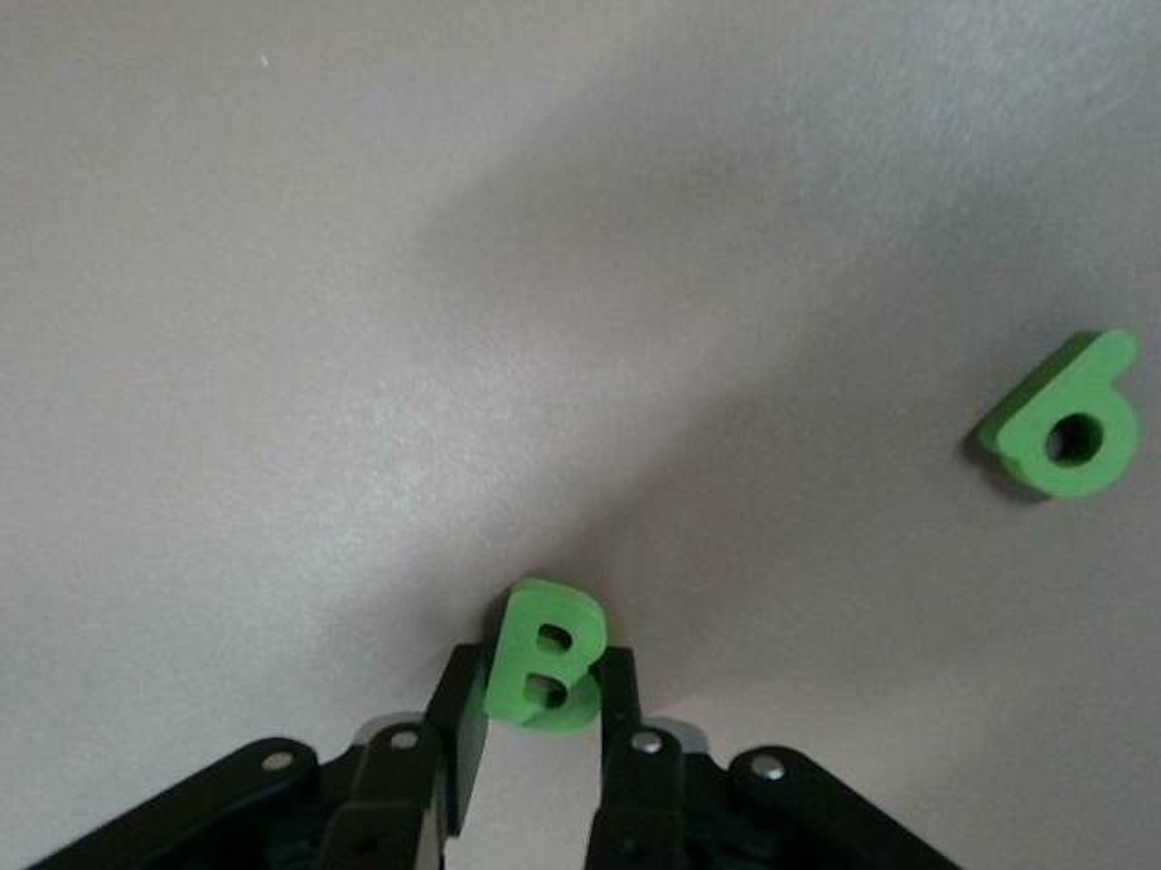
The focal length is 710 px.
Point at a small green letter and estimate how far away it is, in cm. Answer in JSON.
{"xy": [1062, 434], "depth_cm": 14.8}
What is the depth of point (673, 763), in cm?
11.2
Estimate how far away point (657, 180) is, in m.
0.145
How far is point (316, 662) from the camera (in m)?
0.162
